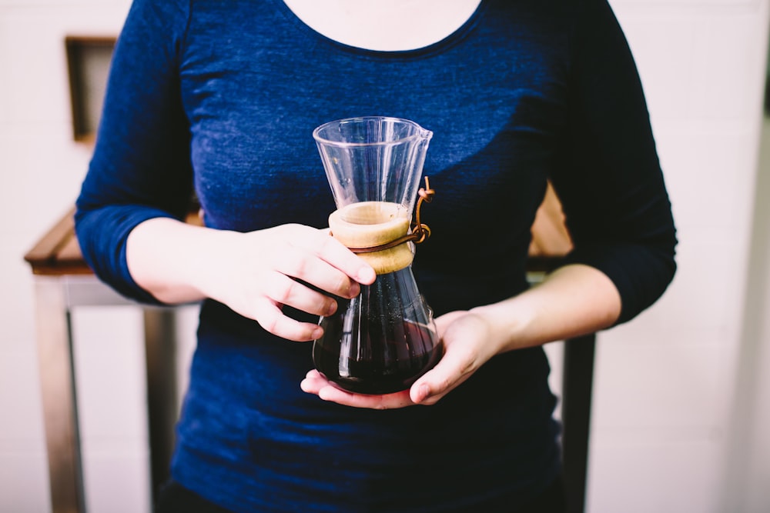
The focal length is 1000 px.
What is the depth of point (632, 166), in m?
0.94
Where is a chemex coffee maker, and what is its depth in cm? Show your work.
Pixel: (386, 244)
Endpoints: (375, 117), (379, 391)
Size in the image = √((379 − 375)² + (391 − 117)²) = 274 px
Real size ≈ 21.0 cm
Distance = focal length × real size ÷ size in the image = 1000 × 21.0 ÷ 274 = 76.6 cm
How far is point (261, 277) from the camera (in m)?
0.75
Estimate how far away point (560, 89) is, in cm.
90.3
